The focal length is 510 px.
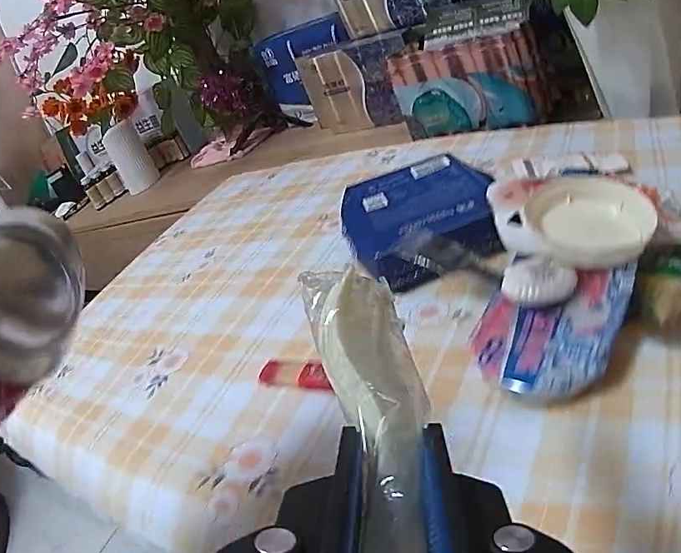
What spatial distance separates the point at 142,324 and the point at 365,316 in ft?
1.532

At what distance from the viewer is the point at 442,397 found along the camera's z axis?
0.301 m

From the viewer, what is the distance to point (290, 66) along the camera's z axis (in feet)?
3.522

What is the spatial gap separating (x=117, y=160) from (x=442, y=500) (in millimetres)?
1387

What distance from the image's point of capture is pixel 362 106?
3.018 feet

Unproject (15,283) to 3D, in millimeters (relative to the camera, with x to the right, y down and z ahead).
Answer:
(-109, 0, 147)

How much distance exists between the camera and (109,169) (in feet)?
4.468

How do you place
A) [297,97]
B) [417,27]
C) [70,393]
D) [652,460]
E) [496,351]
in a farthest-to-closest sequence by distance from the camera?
[297,97] > [417,27] > [70,393] > [496,351] > [652,460]

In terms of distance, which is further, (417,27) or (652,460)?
(417,27)

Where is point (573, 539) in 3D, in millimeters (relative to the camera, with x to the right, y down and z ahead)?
(105, 119, 194)

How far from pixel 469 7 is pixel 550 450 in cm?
73.2

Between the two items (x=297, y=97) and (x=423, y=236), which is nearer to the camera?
(x=423, y=236)

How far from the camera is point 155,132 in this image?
1.349 metres

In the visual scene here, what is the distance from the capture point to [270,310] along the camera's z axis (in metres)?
0.463

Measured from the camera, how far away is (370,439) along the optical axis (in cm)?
11.6

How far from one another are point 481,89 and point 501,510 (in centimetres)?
63.8

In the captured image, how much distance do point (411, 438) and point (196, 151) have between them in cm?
140.3

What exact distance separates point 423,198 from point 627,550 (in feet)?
1.089

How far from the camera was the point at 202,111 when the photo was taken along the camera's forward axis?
3.854 ft

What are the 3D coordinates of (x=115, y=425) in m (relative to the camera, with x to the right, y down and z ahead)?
(-0.199, 0.125, 0.404)

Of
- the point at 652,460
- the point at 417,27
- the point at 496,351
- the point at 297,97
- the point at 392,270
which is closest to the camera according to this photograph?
the point at 652,460

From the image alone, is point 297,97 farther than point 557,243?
Yes

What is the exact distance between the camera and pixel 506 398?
281 mm
